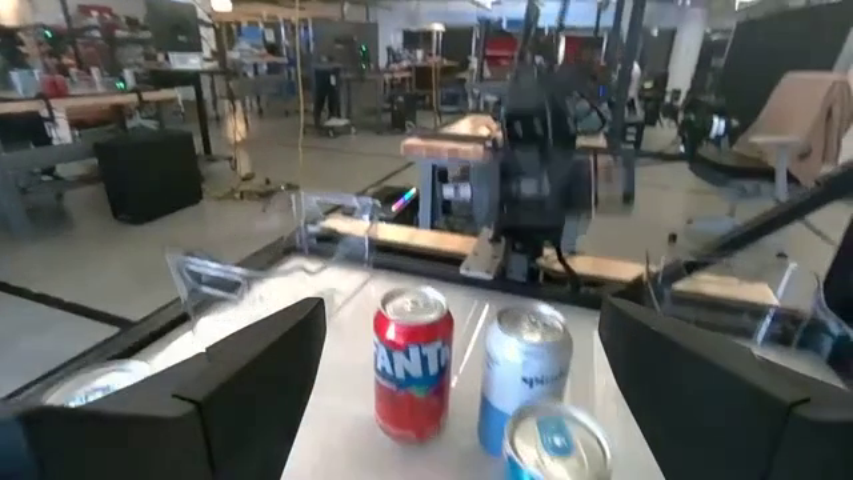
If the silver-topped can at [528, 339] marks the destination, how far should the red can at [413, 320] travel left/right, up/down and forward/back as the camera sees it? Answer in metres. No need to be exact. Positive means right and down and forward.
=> 0.08, 0.01, -0.02
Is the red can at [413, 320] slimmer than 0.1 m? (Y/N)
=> Y
